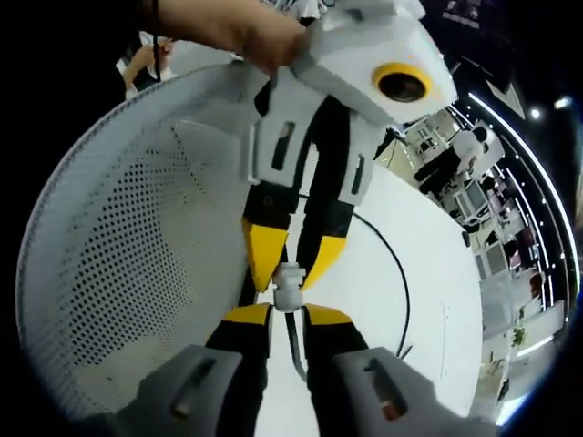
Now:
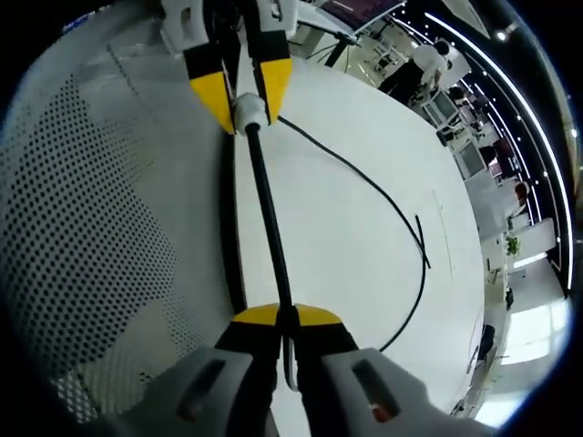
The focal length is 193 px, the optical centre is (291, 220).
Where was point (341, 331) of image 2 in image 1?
on the gripper
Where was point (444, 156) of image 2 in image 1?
[464, 257]
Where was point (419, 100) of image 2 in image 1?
[453, 188]
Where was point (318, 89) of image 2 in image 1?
hidden
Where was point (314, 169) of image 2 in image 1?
[336, 285]
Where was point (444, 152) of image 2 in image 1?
[466, 253]
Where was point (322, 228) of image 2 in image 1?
hidden
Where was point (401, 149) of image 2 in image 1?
[423, 260]
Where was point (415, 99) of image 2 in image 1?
[449, 187]
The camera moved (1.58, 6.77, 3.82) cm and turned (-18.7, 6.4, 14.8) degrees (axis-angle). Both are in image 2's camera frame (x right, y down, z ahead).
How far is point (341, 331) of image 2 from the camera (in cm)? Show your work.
Same point in image 1: it moves with the camera, so can't triangulate
Depth ≈ 7.5 cm
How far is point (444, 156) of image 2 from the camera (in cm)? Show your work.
Same point in image 1: (464, 257)
Lens distortion: too large to triangulate
Depth ≈ 68.1 cm
